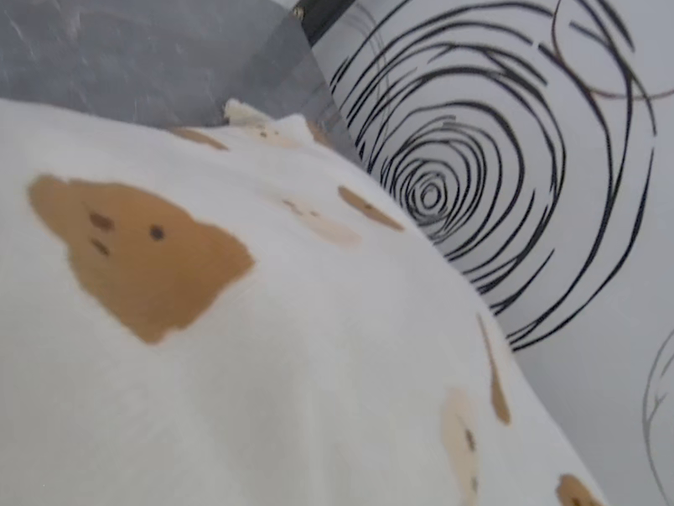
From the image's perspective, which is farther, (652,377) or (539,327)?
(539,327)

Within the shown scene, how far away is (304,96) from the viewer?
0.488 m

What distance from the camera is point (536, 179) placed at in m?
0.501

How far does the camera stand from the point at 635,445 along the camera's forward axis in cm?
45.4

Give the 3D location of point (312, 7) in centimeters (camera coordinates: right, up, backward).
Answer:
(-3.2, 22.2, -59.6)

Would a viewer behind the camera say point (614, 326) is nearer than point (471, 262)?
Yes

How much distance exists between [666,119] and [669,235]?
0.245 ft

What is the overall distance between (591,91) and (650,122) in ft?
0.151

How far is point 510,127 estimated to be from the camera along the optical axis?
514mm

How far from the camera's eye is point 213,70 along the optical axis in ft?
1.320

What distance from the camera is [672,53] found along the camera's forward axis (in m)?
0.458

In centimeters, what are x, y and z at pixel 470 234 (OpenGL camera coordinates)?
(10.9, 1.1, -52.8)

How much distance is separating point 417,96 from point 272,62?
149mm

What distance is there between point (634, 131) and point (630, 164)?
0.070ft

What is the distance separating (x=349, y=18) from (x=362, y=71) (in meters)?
0.053

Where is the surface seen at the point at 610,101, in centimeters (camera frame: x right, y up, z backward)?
(19.1, 9.8, -47.6)

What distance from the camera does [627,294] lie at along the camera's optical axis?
18.23 inches

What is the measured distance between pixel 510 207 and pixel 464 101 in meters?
0.097

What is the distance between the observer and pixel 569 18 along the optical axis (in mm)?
494

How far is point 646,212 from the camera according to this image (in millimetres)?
460
